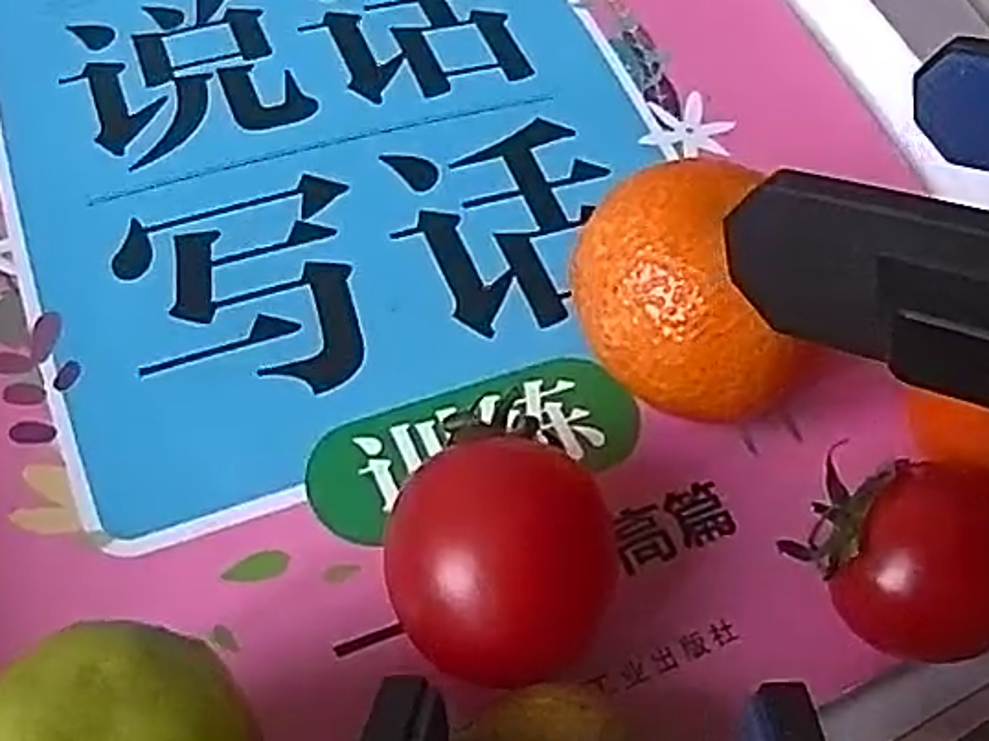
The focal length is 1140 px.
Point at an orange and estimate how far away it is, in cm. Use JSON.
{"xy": [662, 311], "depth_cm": 15.4}
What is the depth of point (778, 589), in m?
0.165
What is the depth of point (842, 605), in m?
0.153
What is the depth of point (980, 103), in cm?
14.4
